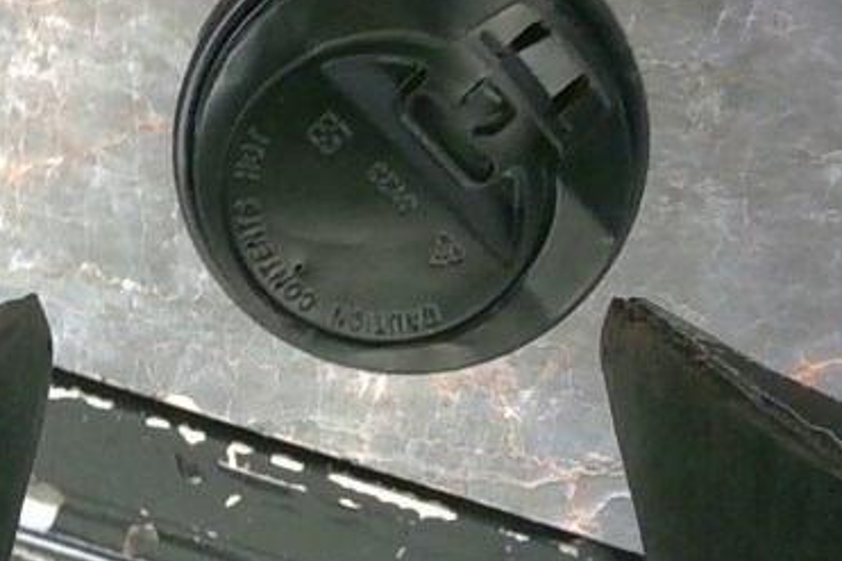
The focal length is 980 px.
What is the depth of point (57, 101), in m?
0.30
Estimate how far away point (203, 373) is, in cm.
32.7
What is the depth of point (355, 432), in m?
0.33
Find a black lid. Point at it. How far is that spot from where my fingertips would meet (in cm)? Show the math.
Where the fingertips would meet: at (322, 318), depth ~ 15.0 cm
Black lid: at (414, 101), depth ~ 17.2 cm
Forward = object depth - fingertip depth = 17.2 - 15.0 = 2.2 cm
Right of the fingertips ~ 1.6 cm
Down from the fingertips ~ -3.5 cm
Total distance = sqrt(forward**2 + right**2 + down**2) = sqrt(2.2**2 + 1.6**2 + (-3.5)**2) = 4.4 cm
